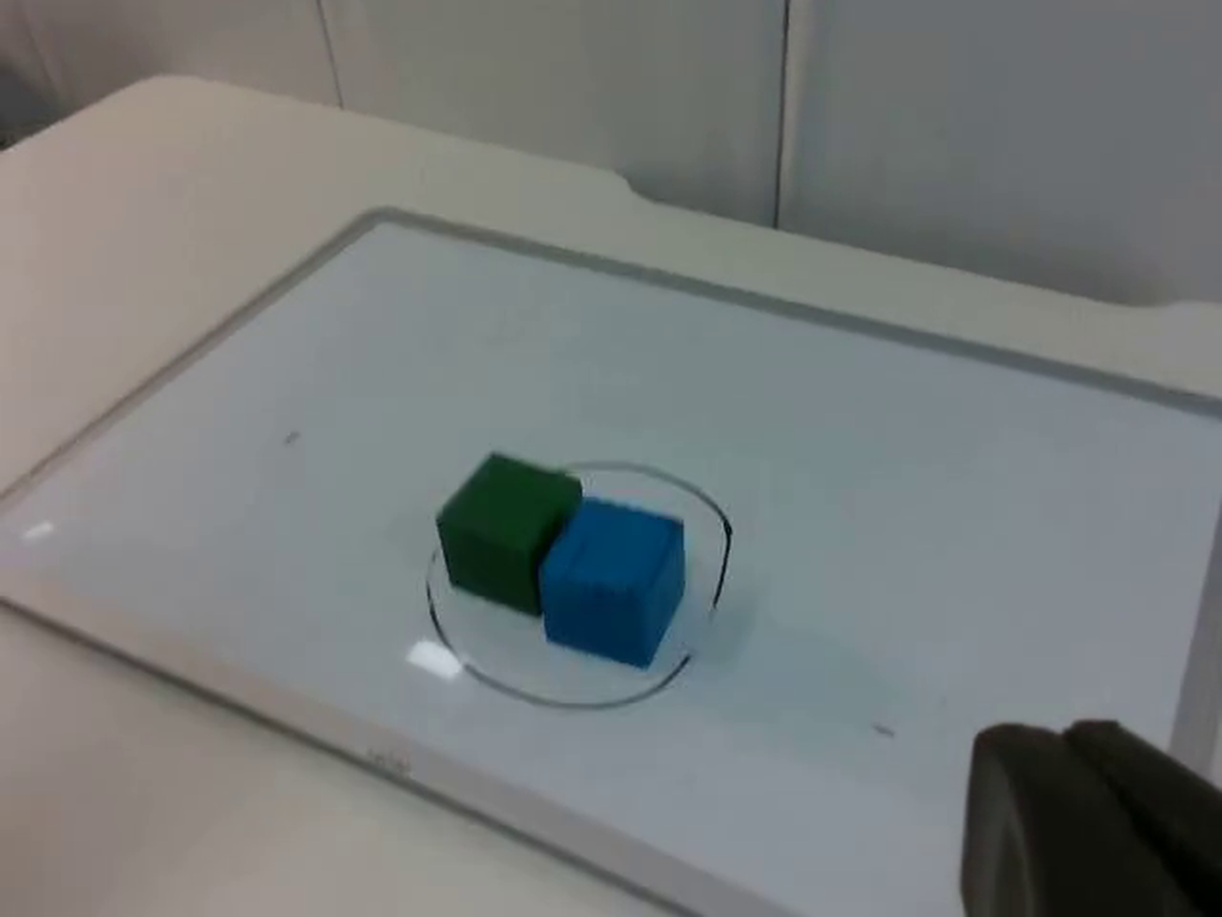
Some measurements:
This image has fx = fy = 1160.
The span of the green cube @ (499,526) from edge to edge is 2.1 inches.
